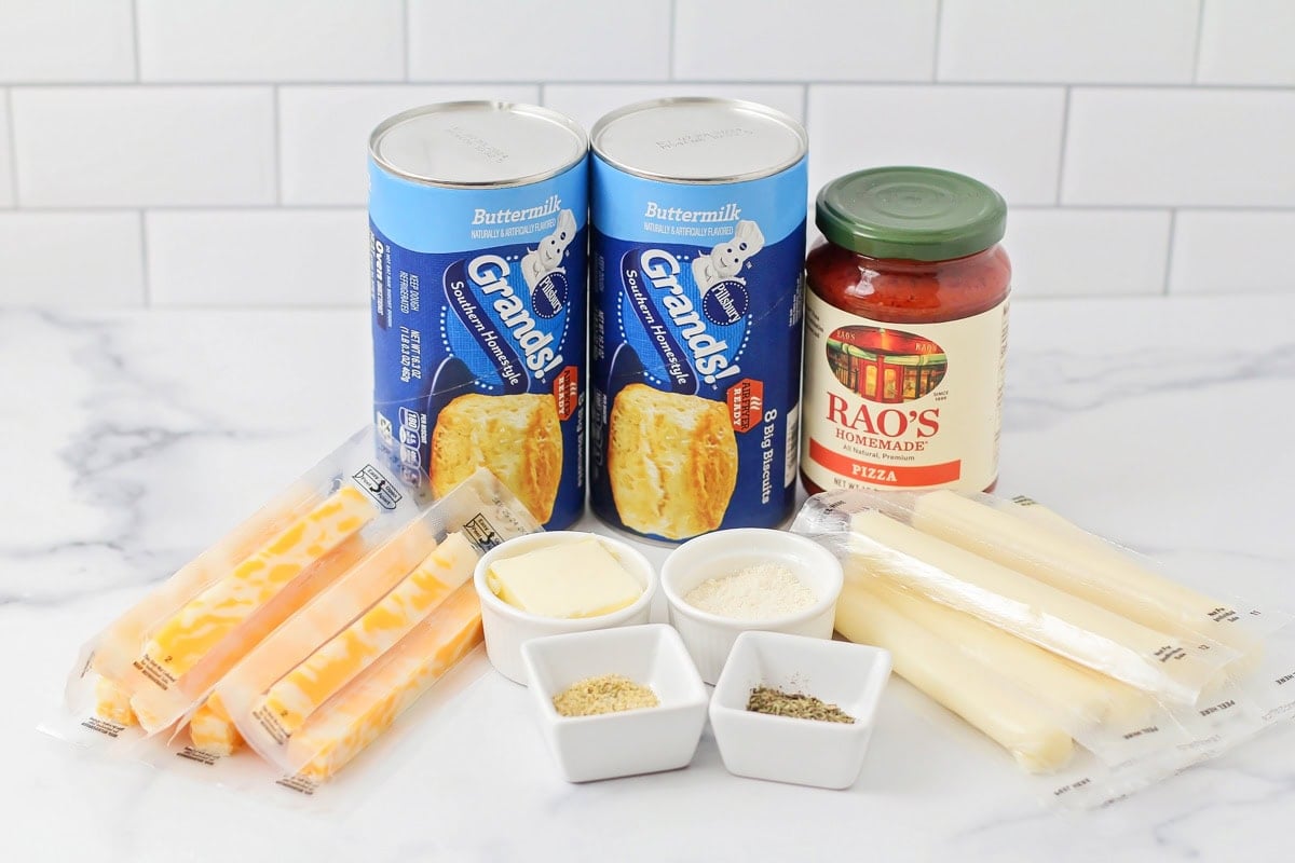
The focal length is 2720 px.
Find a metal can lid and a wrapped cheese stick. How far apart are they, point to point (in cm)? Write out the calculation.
Metal can lid: pixel (478, 145), depth ≈ 93.7 cm
Wrapped cheese stick: pixel (1035, 611), depth ≈ 89.2 cm
Gap across the image ≈ 24.3 cm
Depth gap = 93.7 − 89.2 = 4.5 cm
Straight-line distance = √(gap across the image² + depth gap²) = √(24.3² + 4.5²) = 24.7 cm
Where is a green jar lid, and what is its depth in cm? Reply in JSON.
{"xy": [911, 214], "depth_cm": 94.2}
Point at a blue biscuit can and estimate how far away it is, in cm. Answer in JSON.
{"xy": [694, 316], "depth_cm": 93.4}
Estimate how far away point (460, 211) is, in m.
0.909
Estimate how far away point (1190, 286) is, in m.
1.175
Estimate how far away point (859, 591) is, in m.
0.923
